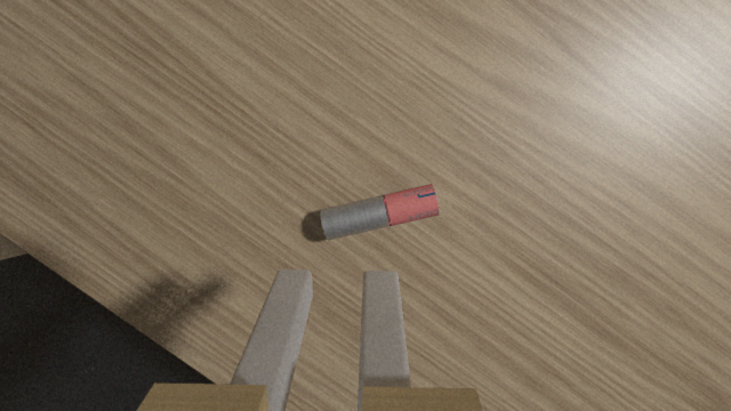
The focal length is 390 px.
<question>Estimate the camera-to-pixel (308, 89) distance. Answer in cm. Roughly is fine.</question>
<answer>23 cm</answer>
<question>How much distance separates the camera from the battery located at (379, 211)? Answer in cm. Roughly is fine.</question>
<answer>21 cm</answer>
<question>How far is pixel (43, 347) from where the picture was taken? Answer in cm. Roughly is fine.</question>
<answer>61 cm</answer>
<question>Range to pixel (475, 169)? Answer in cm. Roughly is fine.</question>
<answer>23 cm</answer>
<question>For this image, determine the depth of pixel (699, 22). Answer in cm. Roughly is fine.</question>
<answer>22 cm</answer>
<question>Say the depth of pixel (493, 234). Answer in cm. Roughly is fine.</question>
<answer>23 cm</answer>
